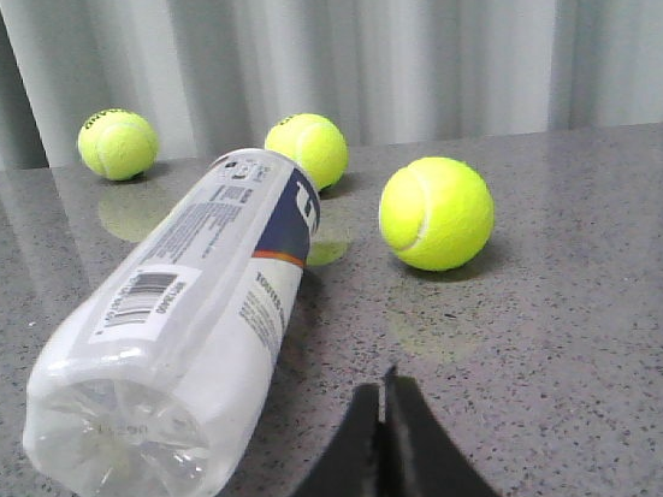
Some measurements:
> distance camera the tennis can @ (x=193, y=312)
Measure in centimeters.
20 cm
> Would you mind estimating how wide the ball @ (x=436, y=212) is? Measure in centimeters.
7 cm
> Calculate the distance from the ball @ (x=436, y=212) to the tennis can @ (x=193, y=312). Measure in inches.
6 in
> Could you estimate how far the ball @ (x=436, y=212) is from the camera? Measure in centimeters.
32 cm
